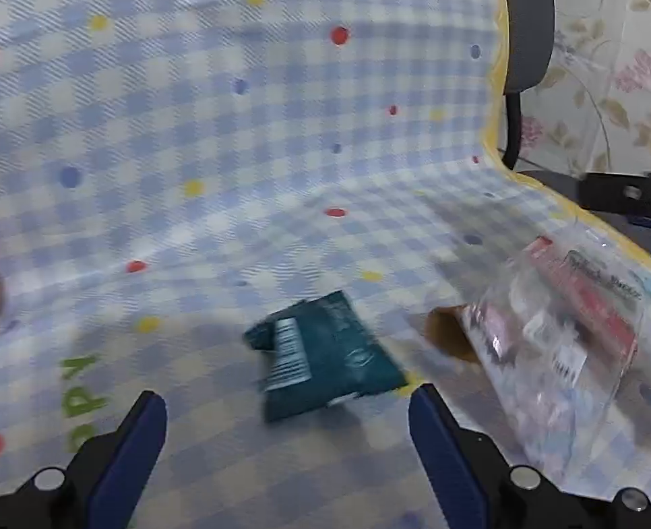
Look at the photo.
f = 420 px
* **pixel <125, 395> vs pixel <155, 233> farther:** pixel <155, 233>
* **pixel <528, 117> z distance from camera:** 55.0 cm
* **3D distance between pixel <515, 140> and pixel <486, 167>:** 8.1 cm
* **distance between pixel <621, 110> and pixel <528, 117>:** 15.1 cm
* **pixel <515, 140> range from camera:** 45.8 cm
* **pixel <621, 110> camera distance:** 44.4 cm
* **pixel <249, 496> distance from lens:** 13.0 cm
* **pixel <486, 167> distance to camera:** 42.4 cm
